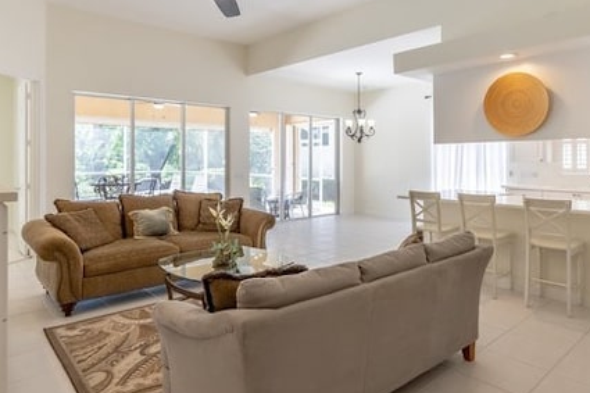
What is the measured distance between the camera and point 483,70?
14.7ft

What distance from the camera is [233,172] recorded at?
7.72 metres

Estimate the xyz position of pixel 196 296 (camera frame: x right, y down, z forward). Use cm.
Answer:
(-70, 71, 308)

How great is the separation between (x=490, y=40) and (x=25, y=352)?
482 cm

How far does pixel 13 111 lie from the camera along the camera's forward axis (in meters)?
6.98

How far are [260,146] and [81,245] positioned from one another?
193 inches

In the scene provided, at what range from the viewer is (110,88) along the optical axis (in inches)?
245

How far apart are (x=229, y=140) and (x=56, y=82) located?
286cm

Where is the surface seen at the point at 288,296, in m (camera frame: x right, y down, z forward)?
(-0.02, 0.43, 1.84)

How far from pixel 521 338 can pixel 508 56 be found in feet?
9.04

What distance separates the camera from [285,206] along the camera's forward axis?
358 inches

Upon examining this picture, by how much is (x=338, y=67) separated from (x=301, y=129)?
244cm

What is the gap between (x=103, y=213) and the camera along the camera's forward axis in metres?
4.58

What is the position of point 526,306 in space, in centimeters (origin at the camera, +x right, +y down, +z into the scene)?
(218, 102, 380)

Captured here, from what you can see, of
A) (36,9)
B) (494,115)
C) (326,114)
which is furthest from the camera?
(326,114)

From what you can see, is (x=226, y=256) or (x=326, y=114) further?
(x=326, y=114)

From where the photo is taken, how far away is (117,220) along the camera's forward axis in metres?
4.64

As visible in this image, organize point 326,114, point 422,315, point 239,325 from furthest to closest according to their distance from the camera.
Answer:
point 326,114 → point 422,315 → point 239,325

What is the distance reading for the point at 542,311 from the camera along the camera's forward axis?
3680 mm

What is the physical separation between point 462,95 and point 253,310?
160 inches

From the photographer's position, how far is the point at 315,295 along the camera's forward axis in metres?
1.92

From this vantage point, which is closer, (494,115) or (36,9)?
(494,115)

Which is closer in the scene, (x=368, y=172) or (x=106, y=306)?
(x=106, y=306)
